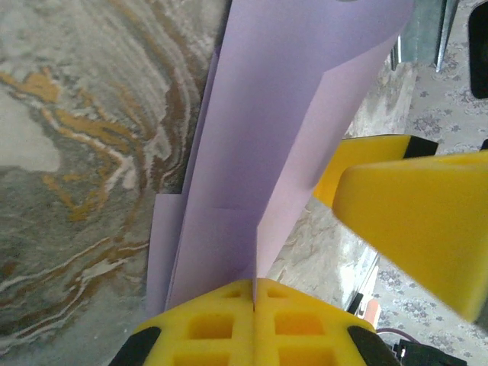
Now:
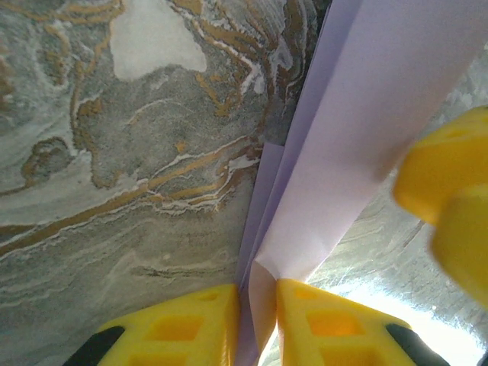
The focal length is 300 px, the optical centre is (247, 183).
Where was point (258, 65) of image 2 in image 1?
[130, 157]
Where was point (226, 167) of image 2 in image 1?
[79, 278]
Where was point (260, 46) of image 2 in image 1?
[134, 136]
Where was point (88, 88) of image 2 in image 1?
out of view
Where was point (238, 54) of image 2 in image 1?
[105, 147]
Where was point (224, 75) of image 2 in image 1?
[84, 173]
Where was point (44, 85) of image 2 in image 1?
out of view
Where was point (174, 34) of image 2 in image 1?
[12, 127]
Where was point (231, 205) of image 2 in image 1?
[82, 320]
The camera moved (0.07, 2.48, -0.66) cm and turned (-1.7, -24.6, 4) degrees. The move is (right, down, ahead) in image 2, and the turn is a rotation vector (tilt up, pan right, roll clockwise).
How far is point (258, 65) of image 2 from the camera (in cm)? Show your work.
Same point in image 1: (130, 157)
Lens distortion: small
Corrected for the turn = (130, 157) rotated by (1.7, 24.6, -4) degrees = (262, 153)
Disparity in y = 153 - 65 = 88 px
Pixels from centre = 153 - 183 = -30 px
Depth = (focal length * move down - pixels from centre * move ahead) / disparity = (300 * 2.48 - (-30) * (-0.66)) / 88 = (744 - 19.8) / 88 = 724.2 / 88 = 8.2 cm
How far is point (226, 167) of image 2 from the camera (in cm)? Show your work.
Same point in image 1: (79, 278)
Lens distortion: small
Corrected for the turn = (79, 278) rotated by (1.7, 24.6, -4) degrees = (229, 263)
Disparity in y = 263 - 167 = 96 px
Pixels from centre = 263 - 183 = 80 px
Depth = (focal length * move down - pixels from centre * move ahead) / disparity = (300 * 2.48 - 80 * (-0.66)) / 96 = (744 - (-52.8)) / 96 = 796.8 / 96 = 8.3 cm
